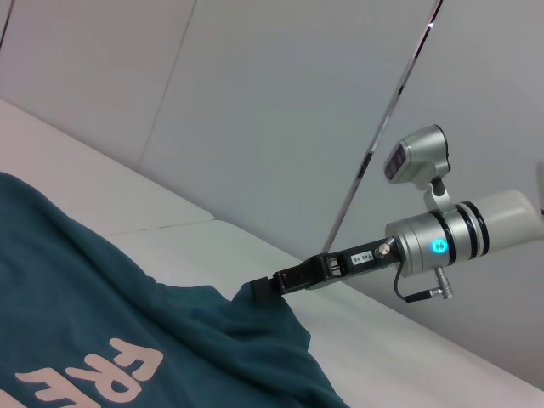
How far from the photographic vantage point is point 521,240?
51.8 cm

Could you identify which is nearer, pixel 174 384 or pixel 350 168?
pixel 174 384

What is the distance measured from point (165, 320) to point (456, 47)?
0.57 m

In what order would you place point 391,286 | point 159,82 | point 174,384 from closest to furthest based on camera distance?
1. point 174,384
2. point 391,286
3. point 159,82

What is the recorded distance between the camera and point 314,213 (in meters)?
0.84

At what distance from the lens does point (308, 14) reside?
0.83 meters

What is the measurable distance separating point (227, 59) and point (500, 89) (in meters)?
0.43

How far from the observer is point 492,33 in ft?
2.42

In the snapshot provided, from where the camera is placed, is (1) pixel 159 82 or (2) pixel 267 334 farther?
(1) pixel 159 82

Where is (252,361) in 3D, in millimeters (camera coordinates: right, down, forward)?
(-13, 136, 457)

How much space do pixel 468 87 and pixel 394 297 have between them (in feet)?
1.08

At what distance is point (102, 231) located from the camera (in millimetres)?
622

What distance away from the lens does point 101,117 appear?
0.98 metres

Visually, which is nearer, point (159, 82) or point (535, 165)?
point (535, 165)

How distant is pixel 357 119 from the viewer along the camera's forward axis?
80.9 cm

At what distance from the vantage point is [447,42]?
0.76m

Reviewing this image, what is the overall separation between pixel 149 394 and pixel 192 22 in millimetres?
700

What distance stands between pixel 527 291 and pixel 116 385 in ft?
1.99

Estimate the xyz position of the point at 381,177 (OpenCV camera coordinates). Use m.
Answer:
(0.177, -0.047, 0.801)

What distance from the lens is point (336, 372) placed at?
1.701 ft

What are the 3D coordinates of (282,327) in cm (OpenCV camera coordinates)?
(1.6, 11.7, 50.6)

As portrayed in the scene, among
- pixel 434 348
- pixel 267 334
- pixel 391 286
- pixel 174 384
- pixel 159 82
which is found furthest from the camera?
pixel 159 82

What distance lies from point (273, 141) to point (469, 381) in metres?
0.46
